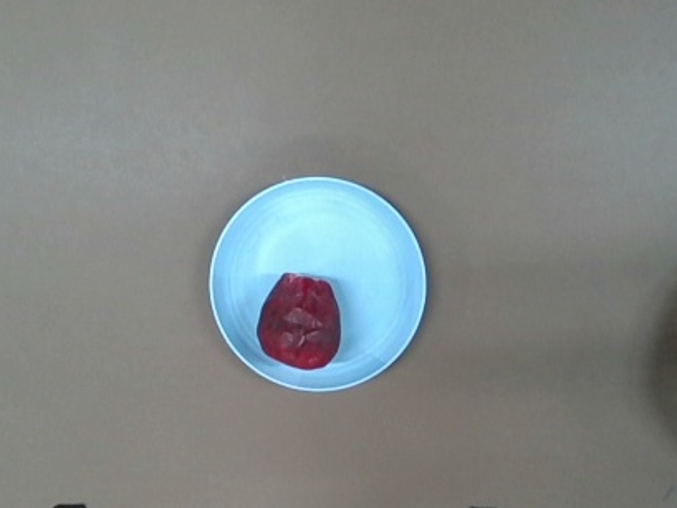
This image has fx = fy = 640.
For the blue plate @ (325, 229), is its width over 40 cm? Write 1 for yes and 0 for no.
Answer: 0
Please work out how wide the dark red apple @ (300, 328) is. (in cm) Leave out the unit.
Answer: 7
